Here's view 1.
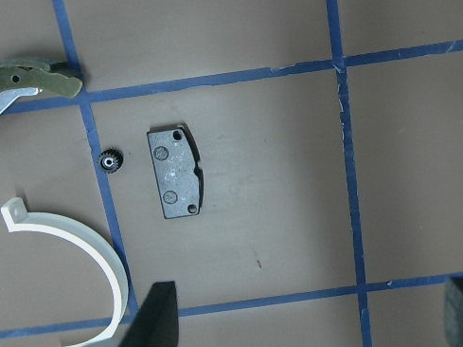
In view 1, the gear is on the left.
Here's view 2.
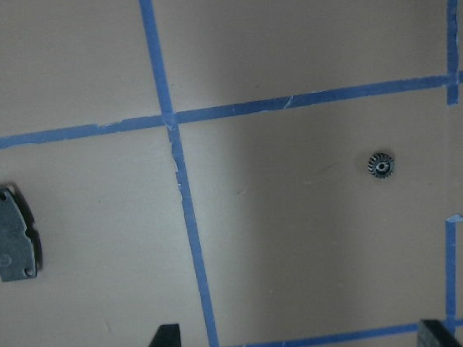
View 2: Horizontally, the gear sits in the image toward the right.
